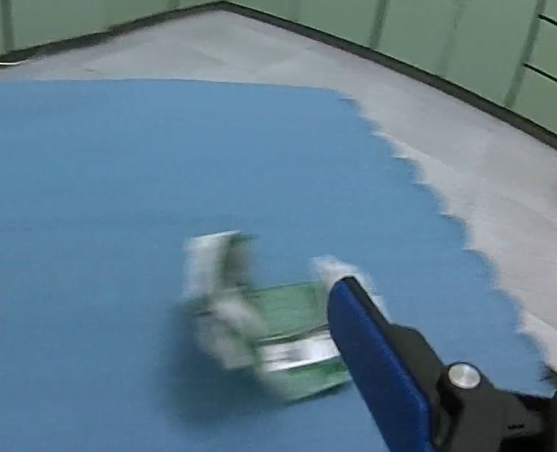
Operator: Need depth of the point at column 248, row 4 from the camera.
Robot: 2367 mm.
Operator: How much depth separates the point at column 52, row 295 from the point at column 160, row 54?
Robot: It's 1567 mm farther away.
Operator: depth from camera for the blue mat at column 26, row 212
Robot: 252 mm.
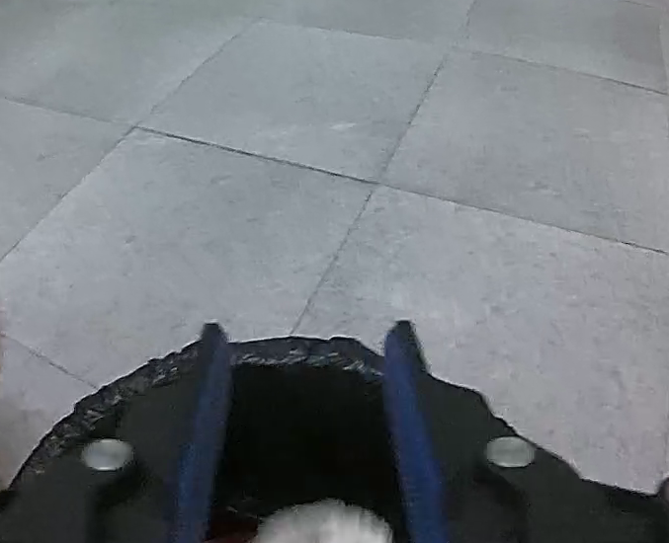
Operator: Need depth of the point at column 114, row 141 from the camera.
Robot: 1084 mm.
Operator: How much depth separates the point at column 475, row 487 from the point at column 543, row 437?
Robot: It's 590 mm farther away.
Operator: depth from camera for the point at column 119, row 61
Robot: 1306 mm.
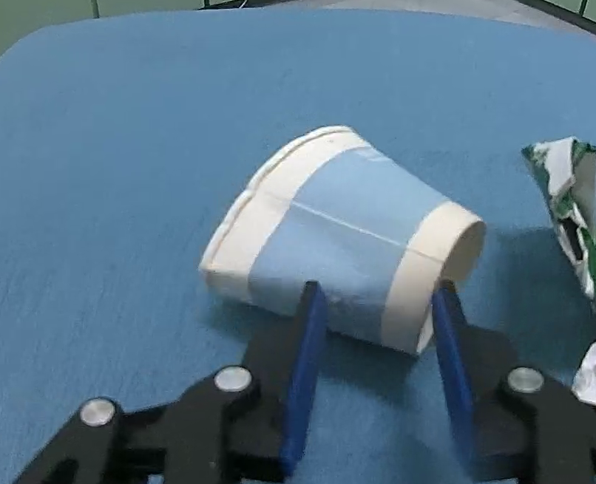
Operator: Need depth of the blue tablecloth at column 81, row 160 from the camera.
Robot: 225 mm.
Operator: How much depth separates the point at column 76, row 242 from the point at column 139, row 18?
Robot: It's 167 mm farther away.
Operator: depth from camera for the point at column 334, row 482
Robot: 121 mm.
